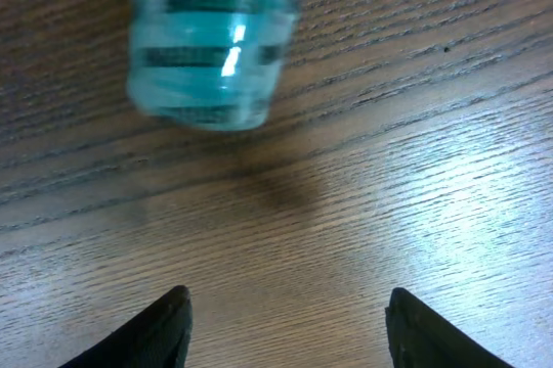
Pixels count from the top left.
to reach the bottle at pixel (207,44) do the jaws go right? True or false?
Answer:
false
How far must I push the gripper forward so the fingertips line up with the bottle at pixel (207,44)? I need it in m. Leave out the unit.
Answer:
0.010
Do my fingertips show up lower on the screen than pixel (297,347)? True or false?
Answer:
false
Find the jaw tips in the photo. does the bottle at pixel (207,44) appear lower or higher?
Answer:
higher
